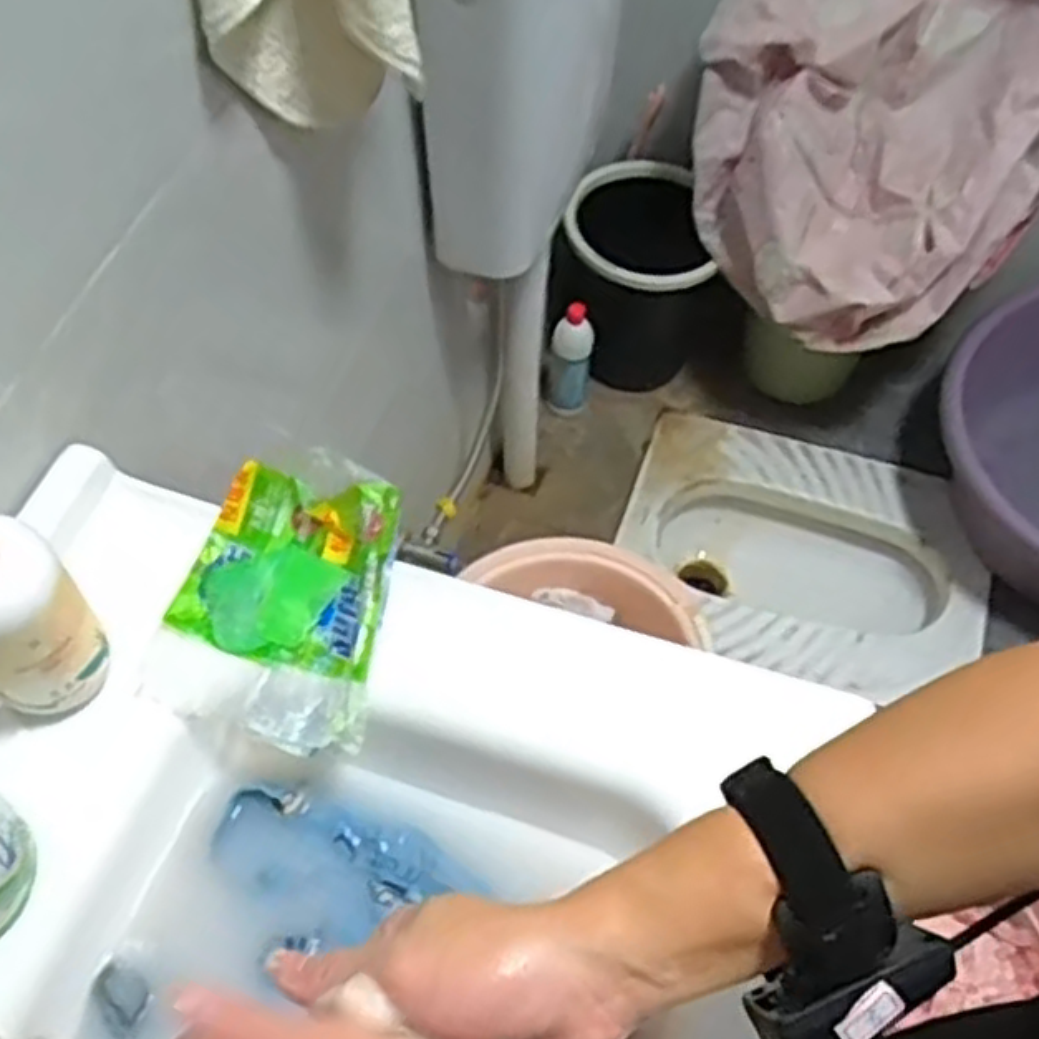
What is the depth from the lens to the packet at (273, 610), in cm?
55.2
